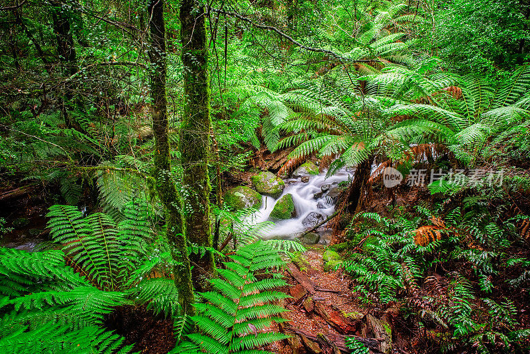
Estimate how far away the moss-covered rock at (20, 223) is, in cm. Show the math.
Edges: (12, 224), (29, 221)
Actual size ≈ 33.9 cm
Apparent size = √((29 - 12)² + (224 - 221)²) = 17 px
Focal length ≈ 240 px
Depth = focal length · actual size / apparent size = 240 · 33.9 / 17 = 478.6 cm
